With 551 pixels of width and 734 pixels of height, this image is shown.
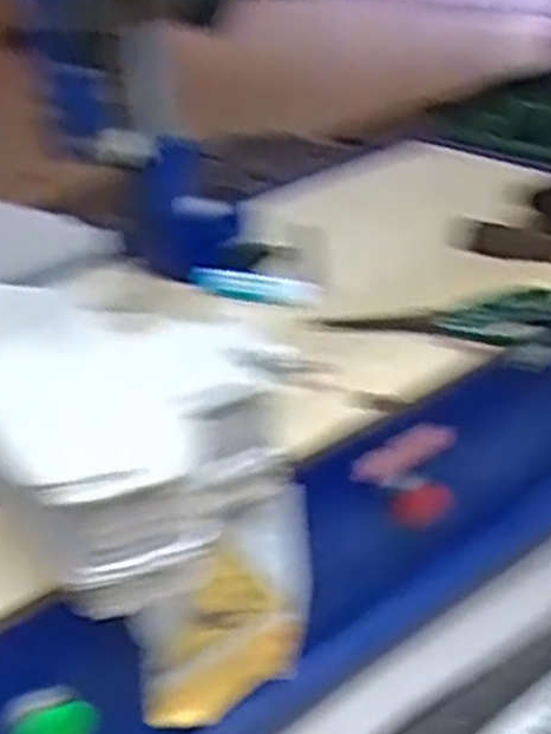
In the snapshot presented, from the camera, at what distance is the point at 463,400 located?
75.4 centimetres

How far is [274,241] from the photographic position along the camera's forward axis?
3.345 ft

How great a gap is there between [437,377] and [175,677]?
0.310m

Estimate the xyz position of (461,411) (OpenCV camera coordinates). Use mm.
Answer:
(149, 36, 758)

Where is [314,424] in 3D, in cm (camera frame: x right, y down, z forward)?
(2.9, 4.3, 69.5)

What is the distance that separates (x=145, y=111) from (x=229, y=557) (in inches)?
17.58

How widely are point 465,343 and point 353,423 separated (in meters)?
0.137

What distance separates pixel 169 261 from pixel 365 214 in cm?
21.1

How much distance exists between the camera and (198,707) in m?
0.666

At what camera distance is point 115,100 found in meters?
0.841

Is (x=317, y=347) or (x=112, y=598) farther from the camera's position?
(x=317, y=347)

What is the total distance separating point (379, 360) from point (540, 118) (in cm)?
65.0

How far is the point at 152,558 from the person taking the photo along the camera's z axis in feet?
1.704

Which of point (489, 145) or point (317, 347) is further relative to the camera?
point (489, 145)

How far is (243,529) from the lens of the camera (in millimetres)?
625

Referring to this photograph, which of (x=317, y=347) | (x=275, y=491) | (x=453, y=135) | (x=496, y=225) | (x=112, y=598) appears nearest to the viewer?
(x=112, y=598)

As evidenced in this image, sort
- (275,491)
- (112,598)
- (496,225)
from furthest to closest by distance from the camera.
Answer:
(496,225), (275,491), (112,598)

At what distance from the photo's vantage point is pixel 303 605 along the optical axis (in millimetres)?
706

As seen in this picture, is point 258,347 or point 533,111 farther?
point 533,111

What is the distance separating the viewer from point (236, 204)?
1045 mm

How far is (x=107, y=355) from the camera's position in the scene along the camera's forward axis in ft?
2.047

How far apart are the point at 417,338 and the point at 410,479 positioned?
13.2 centimetres

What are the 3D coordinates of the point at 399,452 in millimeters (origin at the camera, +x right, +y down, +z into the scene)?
(94, 66, 718)
